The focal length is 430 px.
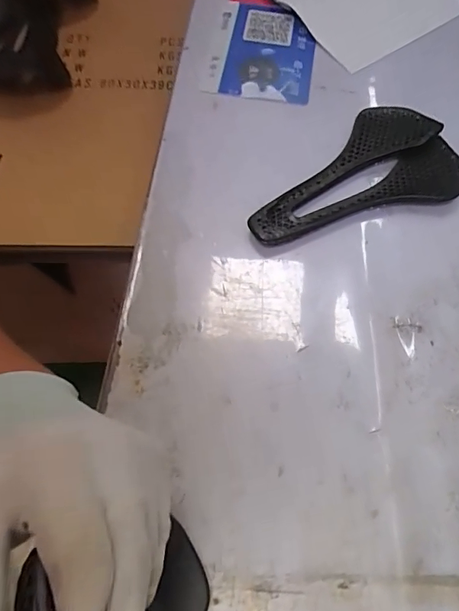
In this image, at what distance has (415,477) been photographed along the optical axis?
298 mm

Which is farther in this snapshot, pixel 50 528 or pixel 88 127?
pixel 88 127

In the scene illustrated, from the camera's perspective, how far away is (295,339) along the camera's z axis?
353 mm

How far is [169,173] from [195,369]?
204mm

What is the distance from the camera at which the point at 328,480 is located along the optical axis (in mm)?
306

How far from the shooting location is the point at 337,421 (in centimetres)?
32.0

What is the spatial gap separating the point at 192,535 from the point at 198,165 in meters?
0.330

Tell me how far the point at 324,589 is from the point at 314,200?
31.5 centimetres

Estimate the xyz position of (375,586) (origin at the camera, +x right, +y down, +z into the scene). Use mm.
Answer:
(102, 189, 274)

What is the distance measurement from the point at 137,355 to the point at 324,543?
197mm

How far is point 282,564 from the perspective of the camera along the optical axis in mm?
286

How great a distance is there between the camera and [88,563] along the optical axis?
0.618 ft

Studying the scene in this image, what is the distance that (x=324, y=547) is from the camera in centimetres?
28.8

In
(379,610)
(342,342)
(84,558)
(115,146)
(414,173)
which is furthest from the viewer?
(115,146)

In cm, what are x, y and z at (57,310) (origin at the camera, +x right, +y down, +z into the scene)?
(-29.4, 0.9, 85.7)

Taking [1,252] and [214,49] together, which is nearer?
[214,49]

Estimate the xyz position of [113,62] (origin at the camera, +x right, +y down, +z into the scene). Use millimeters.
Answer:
(-234, -539, 1010)

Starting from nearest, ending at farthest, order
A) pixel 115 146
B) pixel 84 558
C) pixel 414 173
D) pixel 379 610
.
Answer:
pixel 84 558
pixel 379 610
pixel 414 173
pixel 115 146

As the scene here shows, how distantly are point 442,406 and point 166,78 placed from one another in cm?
68.4

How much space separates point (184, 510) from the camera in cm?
31.0

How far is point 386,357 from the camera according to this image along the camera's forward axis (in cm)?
33.5

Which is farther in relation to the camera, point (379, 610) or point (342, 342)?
point (342, 342)

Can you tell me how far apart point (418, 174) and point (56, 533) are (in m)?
0.394
